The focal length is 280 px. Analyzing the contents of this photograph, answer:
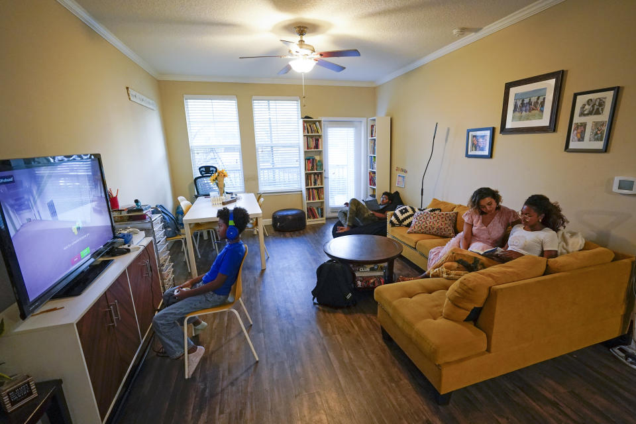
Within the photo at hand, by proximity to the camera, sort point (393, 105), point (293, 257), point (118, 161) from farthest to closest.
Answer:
point (393, 105)
point (293, 257)
point (118, 161)

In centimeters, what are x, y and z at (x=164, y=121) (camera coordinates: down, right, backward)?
(-160, -271, -489)

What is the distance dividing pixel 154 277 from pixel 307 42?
3193 mm

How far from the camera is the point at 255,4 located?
2.44 meters

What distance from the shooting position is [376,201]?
201 inches

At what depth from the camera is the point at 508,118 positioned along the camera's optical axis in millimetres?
2988

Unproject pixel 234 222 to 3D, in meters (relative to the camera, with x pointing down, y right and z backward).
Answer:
(0.07, -0.59, -1.98)

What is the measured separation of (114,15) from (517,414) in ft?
14.4

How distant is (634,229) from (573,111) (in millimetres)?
1059

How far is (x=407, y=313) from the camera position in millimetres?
1861

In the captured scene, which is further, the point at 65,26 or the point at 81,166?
the point at 65,26

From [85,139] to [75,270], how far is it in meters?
1.34

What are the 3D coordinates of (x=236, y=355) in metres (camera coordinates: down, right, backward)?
(1.11, -0.63, -2.14)

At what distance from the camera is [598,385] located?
1.78 m

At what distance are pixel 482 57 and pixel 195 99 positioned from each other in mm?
4512

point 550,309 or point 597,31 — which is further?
point 597,31

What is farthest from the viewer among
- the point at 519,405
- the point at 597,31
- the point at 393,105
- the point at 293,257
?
the point at 393,105

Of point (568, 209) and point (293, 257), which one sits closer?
point (568, 209)

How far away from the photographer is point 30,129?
1784mm

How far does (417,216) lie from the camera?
11.6 ft

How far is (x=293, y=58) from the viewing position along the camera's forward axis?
3947 millimetres

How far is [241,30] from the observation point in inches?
118

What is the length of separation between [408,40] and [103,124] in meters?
3.54
